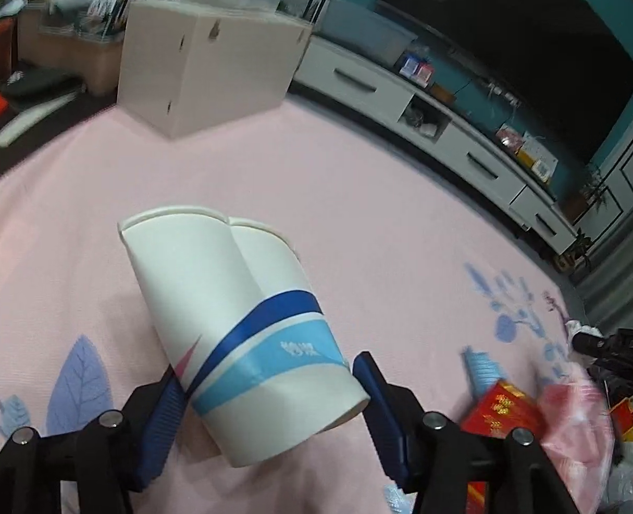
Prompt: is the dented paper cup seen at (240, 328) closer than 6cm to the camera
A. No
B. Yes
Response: A

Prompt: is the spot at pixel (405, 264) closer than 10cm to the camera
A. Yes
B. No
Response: B

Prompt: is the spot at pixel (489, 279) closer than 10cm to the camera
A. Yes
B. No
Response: B

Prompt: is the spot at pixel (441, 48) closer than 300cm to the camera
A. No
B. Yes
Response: B

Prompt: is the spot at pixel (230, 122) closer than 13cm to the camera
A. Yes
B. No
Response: B

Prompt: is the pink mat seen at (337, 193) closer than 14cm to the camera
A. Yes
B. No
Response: B

